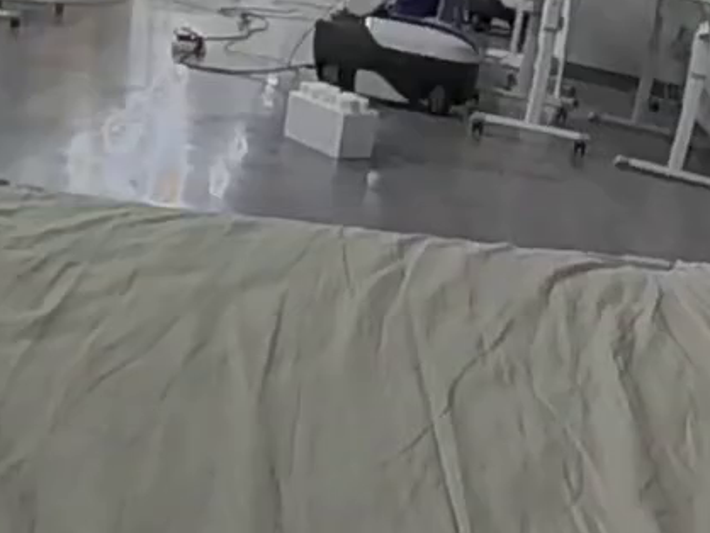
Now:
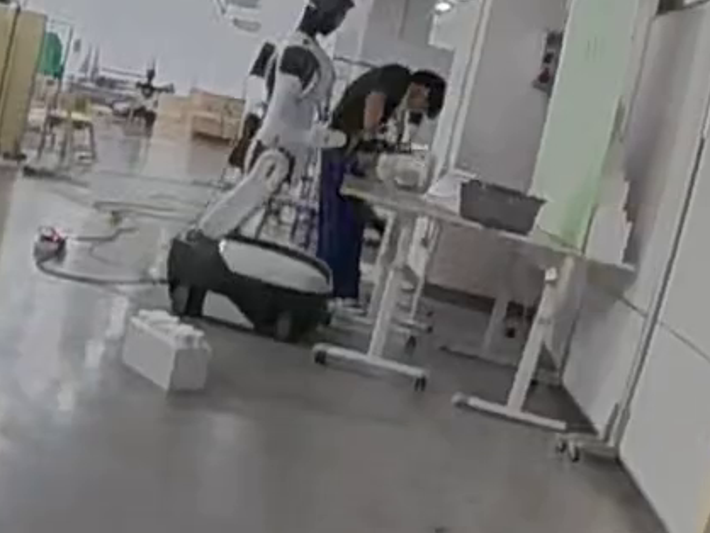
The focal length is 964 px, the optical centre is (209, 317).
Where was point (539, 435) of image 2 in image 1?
[703, 193]
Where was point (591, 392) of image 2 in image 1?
out of view
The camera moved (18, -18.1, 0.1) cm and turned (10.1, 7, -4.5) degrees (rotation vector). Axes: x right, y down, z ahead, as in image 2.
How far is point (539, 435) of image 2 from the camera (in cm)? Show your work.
In image 1: (703, 193)
Lens distortion: too large to triangulate
Estimated depth ≈ 359.2 cm
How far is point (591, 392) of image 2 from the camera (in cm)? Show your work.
In image 1: out of view, so can't triangulate
Estimated depth ≈ 367.9 cm
